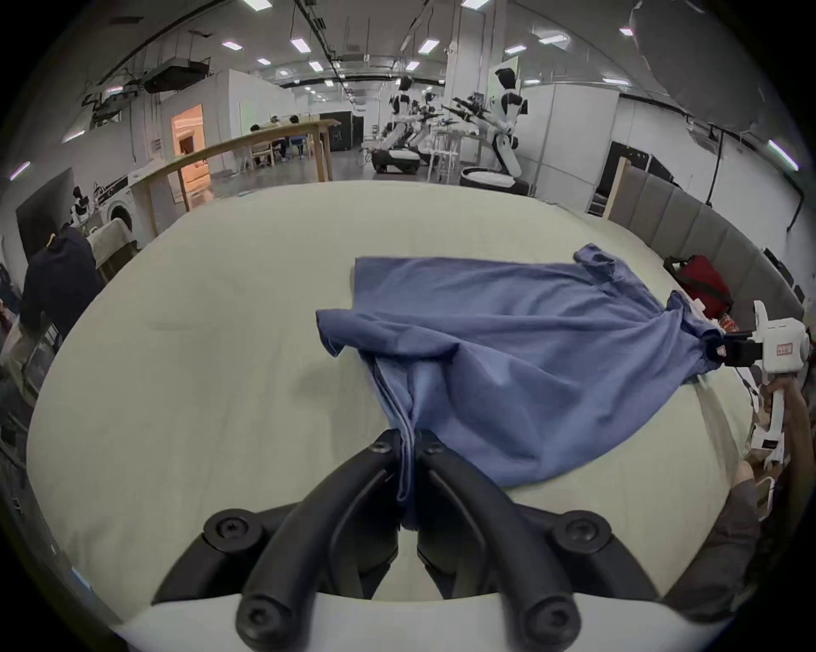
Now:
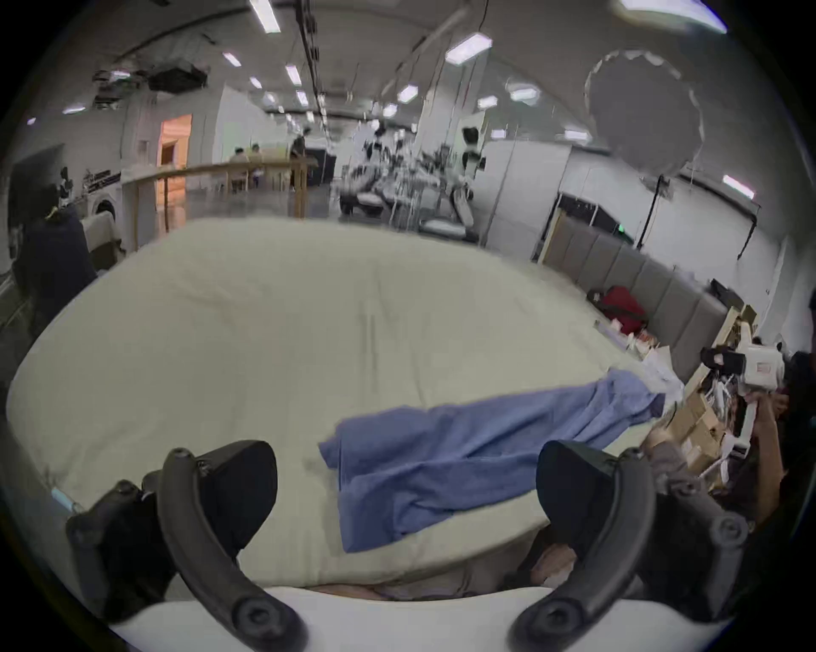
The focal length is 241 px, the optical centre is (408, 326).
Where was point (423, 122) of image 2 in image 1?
[450, 73]
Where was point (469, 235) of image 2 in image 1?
[518, 185]
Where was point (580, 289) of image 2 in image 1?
[656, 255]
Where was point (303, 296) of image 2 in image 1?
[302, 294]
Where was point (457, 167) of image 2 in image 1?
[497, 113]
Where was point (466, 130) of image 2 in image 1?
[500, 72]
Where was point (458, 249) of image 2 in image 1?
[516, 202]
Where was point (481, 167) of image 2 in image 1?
[523, 111]
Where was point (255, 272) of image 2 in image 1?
[244, 262]
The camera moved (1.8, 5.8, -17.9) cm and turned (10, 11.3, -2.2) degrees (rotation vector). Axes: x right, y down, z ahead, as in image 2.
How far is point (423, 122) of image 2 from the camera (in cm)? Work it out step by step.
Match in image 1: (450, 73)
Lens distortion: too large to triangulate
Depth by eye ~ 440.5 cm
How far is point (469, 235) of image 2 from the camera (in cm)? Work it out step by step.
Match in image 1: (518, 185)
Lens distortion: too large to triangulate
Depth by eye ~ 259.1 cm
